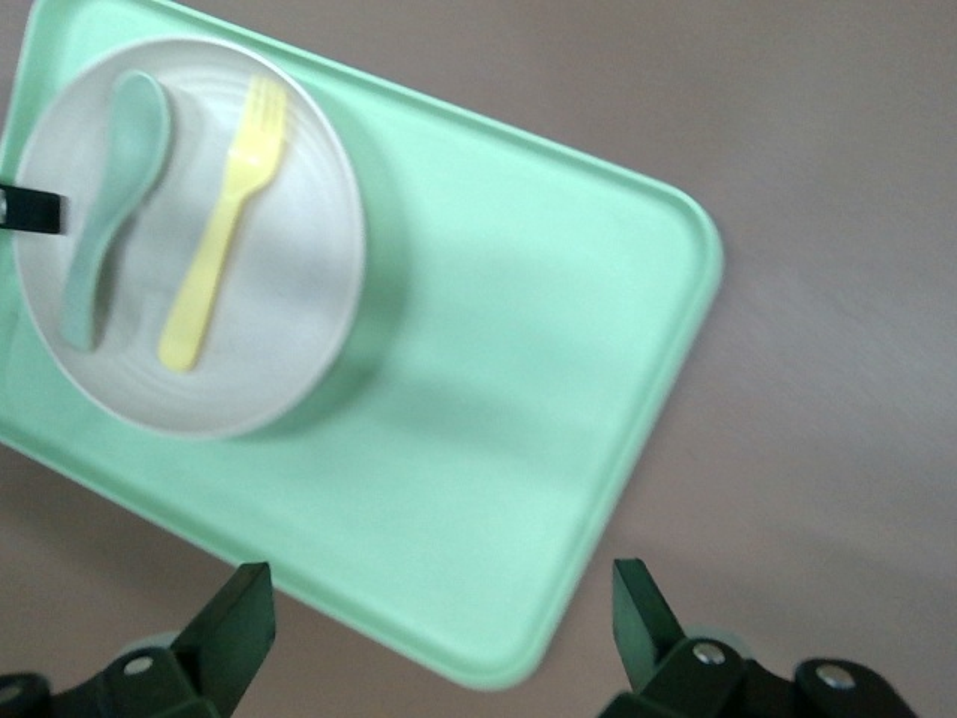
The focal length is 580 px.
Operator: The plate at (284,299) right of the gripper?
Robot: no
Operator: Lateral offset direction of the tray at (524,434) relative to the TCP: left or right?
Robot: right
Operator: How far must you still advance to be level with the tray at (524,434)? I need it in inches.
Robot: 4.9 inches
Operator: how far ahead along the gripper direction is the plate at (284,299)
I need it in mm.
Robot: 143 millimetres
